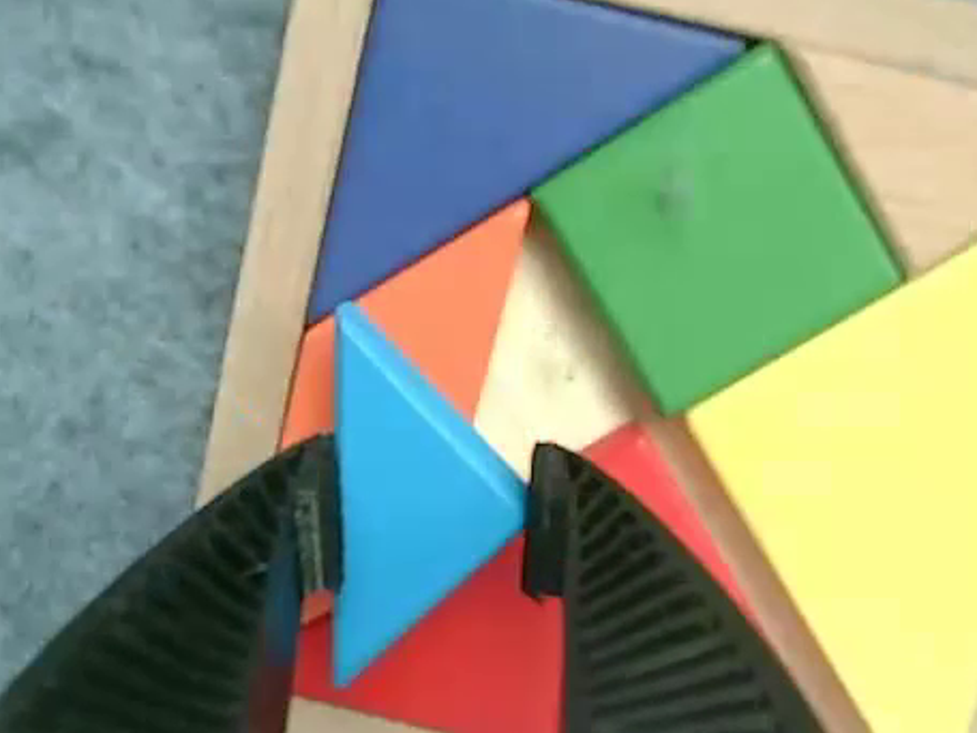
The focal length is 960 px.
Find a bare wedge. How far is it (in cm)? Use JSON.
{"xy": [560, 361], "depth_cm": 13.5}
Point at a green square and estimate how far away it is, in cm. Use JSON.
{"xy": [720, 226], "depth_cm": 12.3}
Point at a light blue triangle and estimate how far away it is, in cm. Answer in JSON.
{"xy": [403, 494], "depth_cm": 11.9}
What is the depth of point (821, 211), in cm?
12.2
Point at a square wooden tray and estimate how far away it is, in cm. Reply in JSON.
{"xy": [273, 268], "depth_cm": 12.9}
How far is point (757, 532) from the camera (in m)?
0.128
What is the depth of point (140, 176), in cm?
13.8
